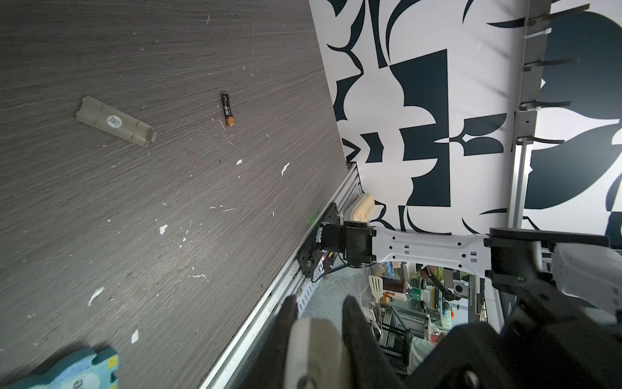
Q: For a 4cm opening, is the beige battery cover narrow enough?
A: Yes.
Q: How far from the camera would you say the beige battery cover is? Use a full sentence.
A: Along the camera's viewing axis, the beige battery cover is 20.7cm out.
